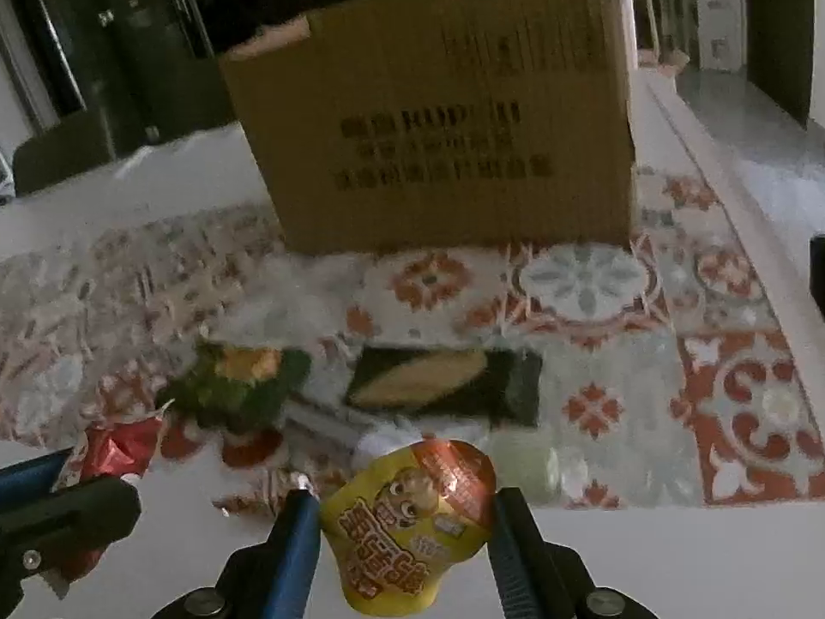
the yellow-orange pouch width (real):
3.7 centimeters
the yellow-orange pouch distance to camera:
10.9 centimeters
